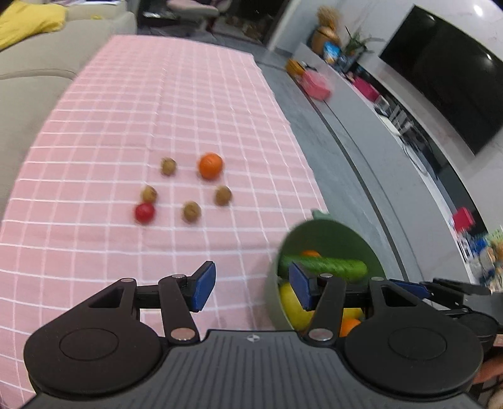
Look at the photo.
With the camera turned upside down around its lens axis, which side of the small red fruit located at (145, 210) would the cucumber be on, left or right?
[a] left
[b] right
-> [a]
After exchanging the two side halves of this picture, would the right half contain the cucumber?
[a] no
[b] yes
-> [a]
